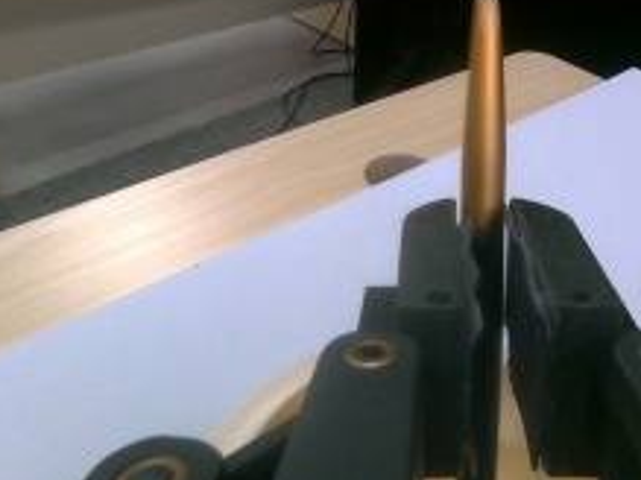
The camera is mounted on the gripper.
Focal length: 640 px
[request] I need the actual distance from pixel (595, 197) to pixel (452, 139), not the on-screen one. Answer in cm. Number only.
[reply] 11.7
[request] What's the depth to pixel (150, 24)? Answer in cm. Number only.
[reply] 147.5
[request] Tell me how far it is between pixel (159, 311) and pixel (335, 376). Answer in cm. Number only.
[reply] 22.8
